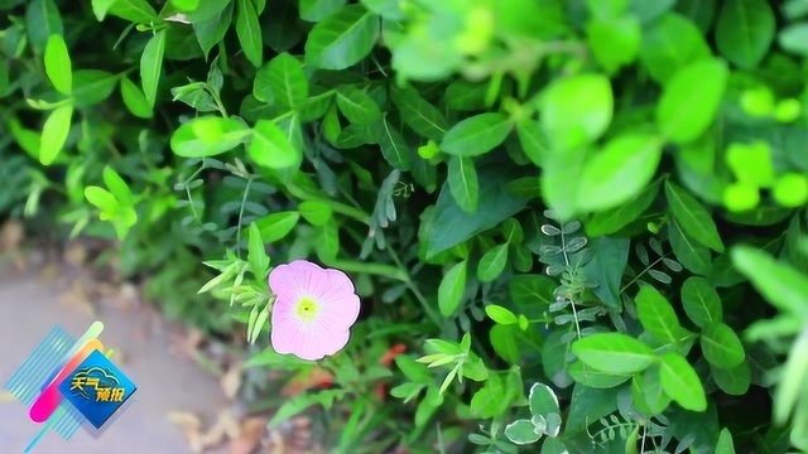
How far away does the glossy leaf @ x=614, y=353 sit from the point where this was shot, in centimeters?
66.1
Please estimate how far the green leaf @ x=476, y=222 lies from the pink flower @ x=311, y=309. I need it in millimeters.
99
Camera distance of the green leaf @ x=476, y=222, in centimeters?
72.9
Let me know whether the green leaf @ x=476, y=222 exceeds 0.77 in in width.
Yes.
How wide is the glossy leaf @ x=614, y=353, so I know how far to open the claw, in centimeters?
1.8
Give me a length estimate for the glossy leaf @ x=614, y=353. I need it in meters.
0.038
